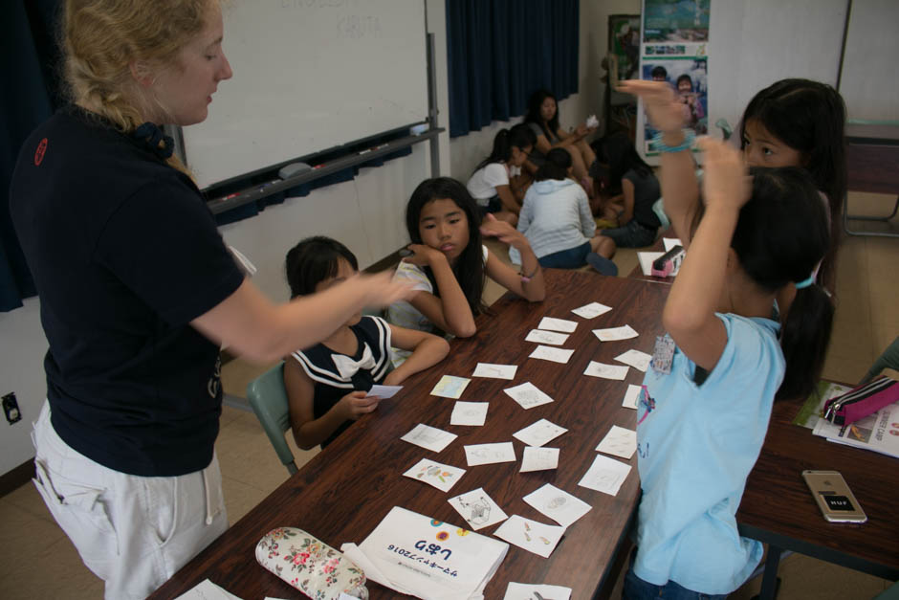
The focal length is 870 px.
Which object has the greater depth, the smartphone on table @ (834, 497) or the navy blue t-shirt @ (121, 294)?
smartphone on table
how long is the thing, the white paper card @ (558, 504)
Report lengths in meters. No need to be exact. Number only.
0.1
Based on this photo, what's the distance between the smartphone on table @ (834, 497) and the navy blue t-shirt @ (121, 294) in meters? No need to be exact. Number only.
1.3
